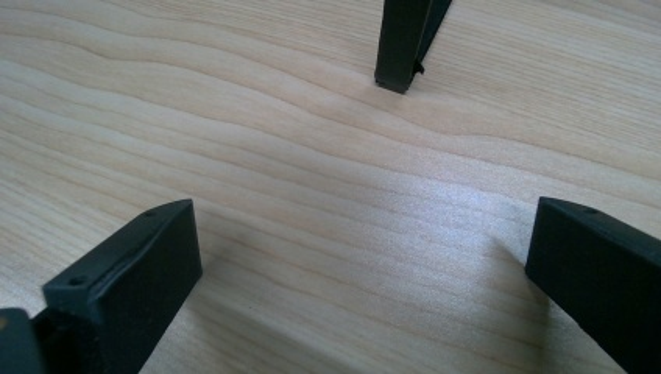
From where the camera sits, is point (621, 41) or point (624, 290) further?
point (621, 41)

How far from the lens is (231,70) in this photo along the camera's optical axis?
0.15 metres

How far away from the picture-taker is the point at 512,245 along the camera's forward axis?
0.11 meters

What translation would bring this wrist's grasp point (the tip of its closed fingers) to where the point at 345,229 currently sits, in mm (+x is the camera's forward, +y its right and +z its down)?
(3, -4, 8)

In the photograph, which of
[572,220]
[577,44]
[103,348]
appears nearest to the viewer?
[103,348]

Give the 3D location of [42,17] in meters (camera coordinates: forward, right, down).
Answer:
(0.164, -0.140, -0.082)

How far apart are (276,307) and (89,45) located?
0.15 metres

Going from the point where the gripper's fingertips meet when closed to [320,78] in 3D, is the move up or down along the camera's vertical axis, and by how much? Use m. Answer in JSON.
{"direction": "up", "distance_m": 0.053}

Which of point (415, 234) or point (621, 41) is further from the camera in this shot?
point (621, 41)

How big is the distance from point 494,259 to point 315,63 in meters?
0.11

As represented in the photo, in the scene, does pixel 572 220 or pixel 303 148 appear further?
pixel 303 148

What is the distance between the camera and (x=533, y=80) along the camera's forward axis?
0.478ft

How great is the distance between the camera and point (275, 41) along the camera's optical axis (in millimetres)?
157

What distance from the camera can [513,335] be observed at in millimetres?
101

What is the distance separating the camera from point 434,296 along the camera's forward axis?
0.11 metres

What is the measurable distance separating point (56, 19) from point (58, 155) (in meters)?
0.08

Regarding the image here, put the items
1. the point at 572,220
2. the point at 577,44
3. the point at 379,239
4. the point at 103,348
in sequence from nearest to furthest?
the point at 103,348 → the point at 572,220 → the point at 379,239 → the point at 577,44

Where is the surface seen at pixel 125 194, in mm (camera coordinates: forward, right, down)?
(123, -75, 3)

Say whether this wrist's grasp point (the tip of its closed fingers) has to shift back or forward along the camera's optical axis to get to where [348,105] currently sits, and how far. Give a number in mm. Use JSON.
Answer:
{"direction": "forward", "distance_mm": 27}

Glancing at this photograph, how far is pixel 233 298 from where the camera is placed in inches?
4.20

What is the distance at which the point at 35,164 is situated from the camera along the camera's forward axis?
0.13 metres

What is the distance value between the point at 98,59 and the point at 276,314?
0.14 metres

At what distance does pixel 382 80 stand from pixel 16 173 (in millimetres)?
145

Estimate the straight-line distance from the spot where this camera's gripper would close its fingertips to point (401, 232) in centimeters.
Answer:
1.8

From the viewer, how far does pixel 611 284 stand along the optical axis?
0.07 m

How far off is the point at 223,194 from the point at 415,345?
0.265 ft

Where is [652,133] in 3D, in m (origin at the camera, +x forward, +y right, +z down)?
(0.133, 0.127, -0.021)
